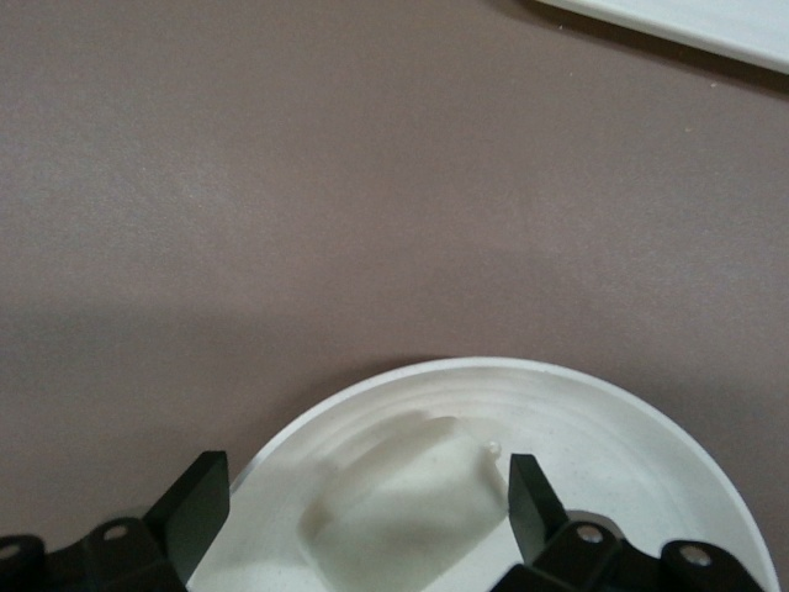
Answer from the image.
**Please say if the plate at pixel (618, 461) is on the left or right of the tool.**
right

